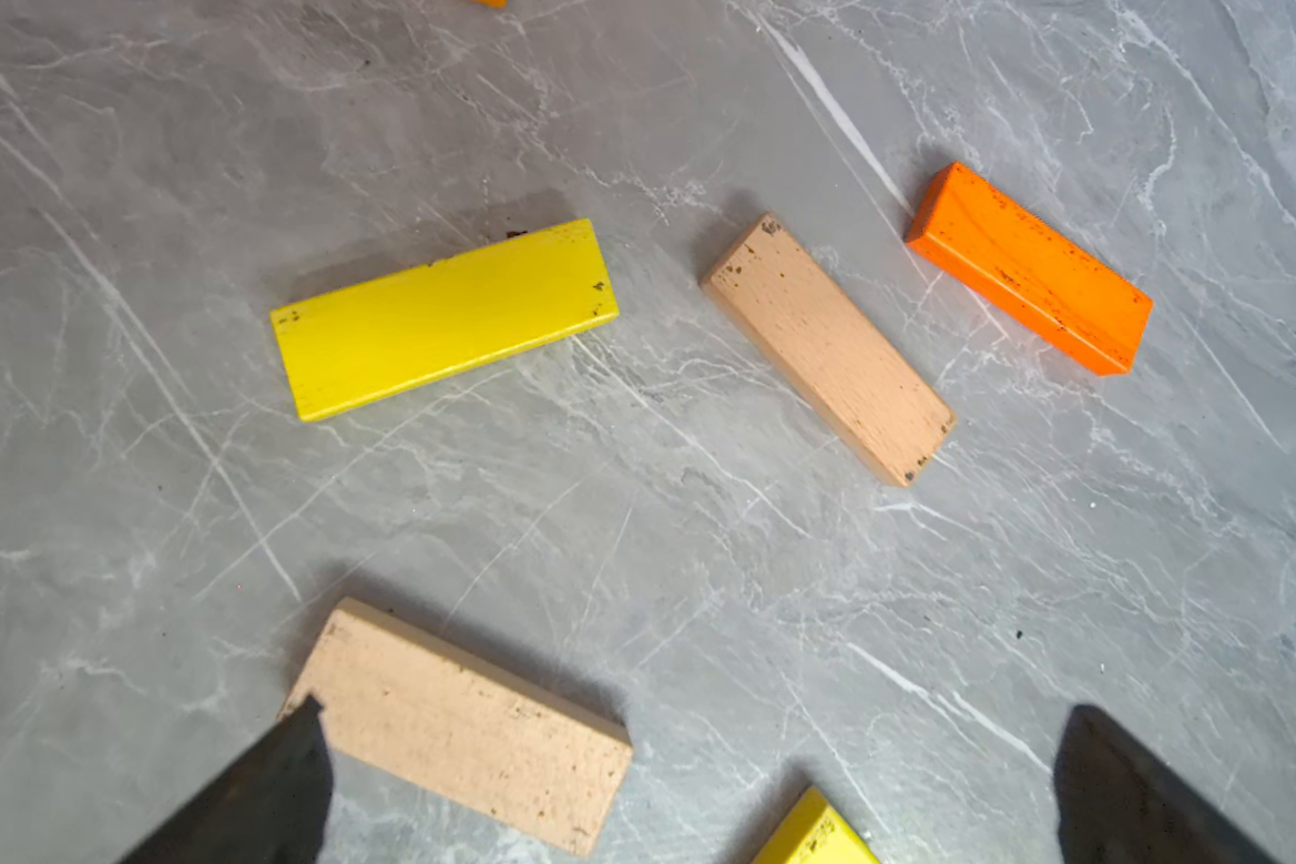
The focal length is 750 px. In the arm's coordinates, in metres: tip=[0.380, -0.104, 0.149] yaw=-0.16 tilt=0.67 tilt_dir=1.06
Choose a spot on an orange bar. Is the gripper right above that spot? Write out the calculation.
Orange bar: pixel (978, 235)
Where the gripper would land: (586, 578)
Error right in the image: about 0.128 m
Error up in the image: about 0.102 m
Image right, in the arm's axes = (cos(yaw), sin(yaw)) = (cos(-0.16), sin(-0.16)) = (0.987, -0.159)
Image up, in the arm's axes = (-sin(yaw), cos(yaw)) = (0.159, 0.987)
Move = error right * image right + error up * image up = 0.128 * (0.987, -0.159) + 0.102 * (0.159, 0.987) = (0.143, 0.080) m
Target = tip + move = (0.380, -0.104) + (0.143, 0.080) = (0.523, -0.024) m
Distance to move = sqrt(0.143^2 + 0.080^2) = 0.164 m
Lined up (within 0.02 m)? 0.164 >= 0.02, so no
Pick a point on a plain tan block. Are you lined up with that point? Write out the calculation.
Plain tan block: pixel (452, 724)
Where the gripper would land: (586, 578)
Error right in the image: about -0.036 m
Error up in the image: about -0.031 m
Image right, in the arm's axes = (cos(yaw), sin(yaw)) = (cos(-0.16), sin(-0.16)) = (0.987, -0.159)
Image up, in the arm's axes = (-sin(yaw), cos(yaw)) = (0.159, 0.987)
Move = error right * image right + error up * image up = -0.036 * (0.987, -0.159) + (-0.031) * (0.159, 0.987) = (-0.040, -0.025) m
Target = tip + move = (0.380, -0.104) + (-0.040, -0.025) = (0.340, -0.129) m
Distance to move = sqrt((-0.040)^2 + (-0.025)^2) = 0.047 m
Lined up (within 0.02 m)? 0.047 >= 0.02, so no
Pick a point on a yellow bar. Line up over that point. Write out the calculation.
Yellow bar: pixel (424, 323)
Where the gripper would land: (586, 578)
Error right in the image: about -0.047 m
Error up in the image: about 0.068 m
Image right, in the arm's axes = (cos(yaw), sin(yaw)) = (cos(-0.16), sin(-0.16)) = (0.987, -0.159)
Image up, in the arm's axes = (-sin(yaw), cos(yaw)) = (0.159, 0.987)
Move = error right * image right + error up * image up = -0.047 * (0.987, -0.159) + 0.068 * (0.159, 0.987) = (-0.036, 0.075) m
Target = tip + move = (0.380, -0.104) + (-0.036, 0.075) = (0.344, -0.029) m
Distance to move = sqrt((-0.036)^2 + 0.075^2) = 0.083 m
Already lined up (within 0.02 m)? 0.083 >= 0.02, so no
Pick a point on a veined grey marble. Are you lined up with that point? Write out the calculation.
Veined grey marble: pixel (47, 124)
Where the gripper would land: (586, 578)
Error right in the image: about -0.148 m
Error up in the image: about 0.118 m
Image right, in the arm's axes = (cos(yaw), sin(yaw)) = (cos(-0.16), sin(-0.16)) = (0.987, -0.159)
Image up, in the arm's axes = (-sin(yaw), cos(yaw)) = (0.159, 0.987)
Move = error right * image right + error up * image up = -0.148 * (0.987, -0.159) + 0.118 * (0.159, 0.987) = (-0.127, 0.140) m
Target = tip + move = (0.380, -0.104) + (-0.127, 0.140) = (0.253, 0.036) m
Distance to move = sqrt((-0.127)^2 + 0.140^2) = 0.189 m
Lined up (within 0.02 m)? 0.189 >= 0.02, so no
